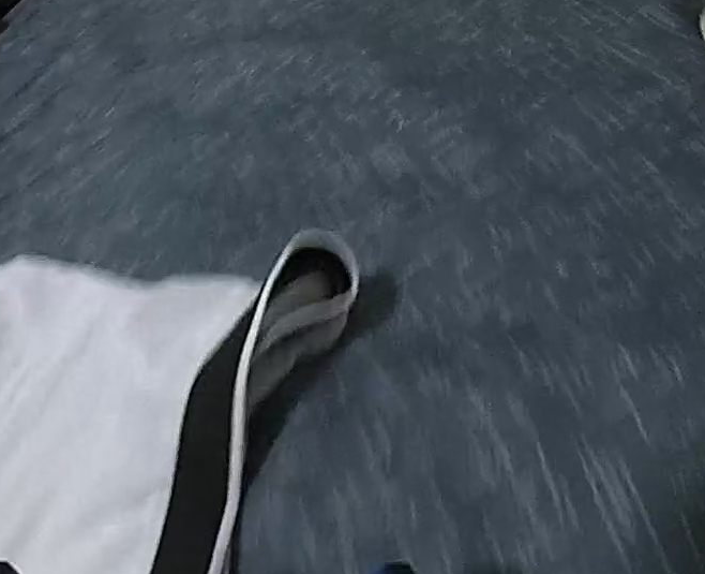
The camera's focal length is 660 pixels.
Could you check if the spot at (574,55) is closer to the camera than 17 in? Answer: yes
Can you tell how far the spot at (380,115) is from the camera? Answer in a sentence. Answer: In this image, the depth of the spot at (380,115) is roughly 10.6 in.
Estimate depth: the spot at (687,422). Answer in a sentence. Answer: The picture puts the spot at (687,422) at a depth of 6.2 in.
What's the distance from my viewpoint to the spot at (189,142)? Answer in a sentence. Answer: The distance between the lens and the spot at (189,142) is 12.0 in.
